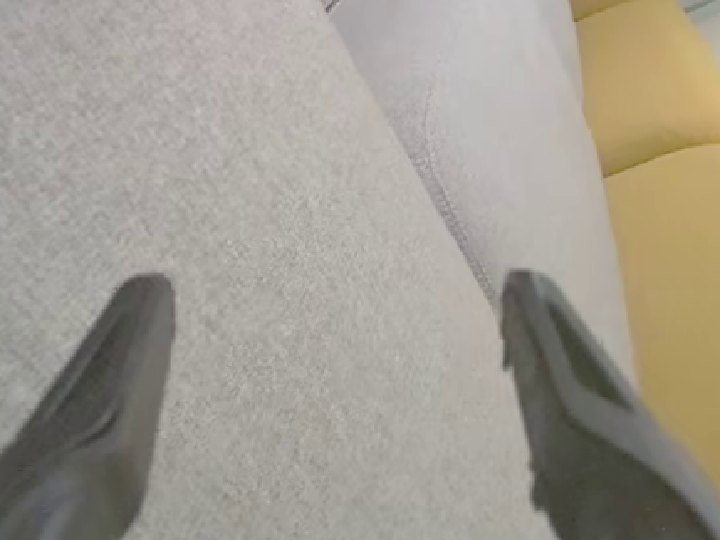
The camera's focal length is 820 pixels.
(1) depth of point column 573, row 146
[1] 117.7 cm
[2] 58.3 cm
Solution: 1
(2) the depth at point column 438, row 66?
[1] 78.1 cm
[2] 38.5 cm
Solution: 1
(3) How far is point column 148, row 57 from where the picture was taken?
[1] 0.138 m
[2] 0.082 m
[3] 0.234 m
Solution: 3
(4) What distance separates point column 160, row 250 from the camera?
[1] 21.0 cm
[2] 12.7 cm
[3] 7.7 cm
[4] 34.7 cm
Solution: 1
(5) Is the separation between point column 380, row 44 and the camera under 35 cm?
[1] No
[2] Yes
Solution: 1
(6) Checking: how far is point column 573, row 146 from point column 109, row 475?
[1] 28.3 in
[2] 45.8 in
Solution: 2
